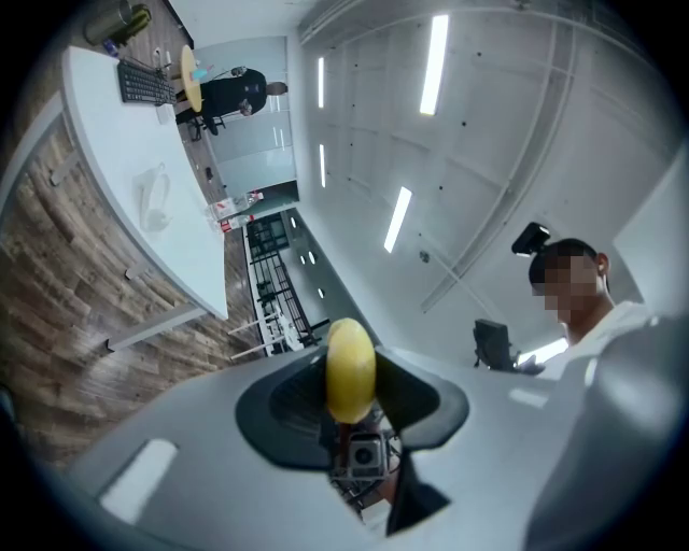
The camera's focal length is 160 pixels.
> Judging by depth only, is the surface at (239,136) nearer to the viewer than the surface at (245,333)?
no
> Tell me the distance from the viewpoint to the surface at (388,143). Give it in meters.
The surface at (388,143) sits about 2.77 metres away.
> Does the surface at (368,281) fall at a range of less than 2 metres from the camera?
no
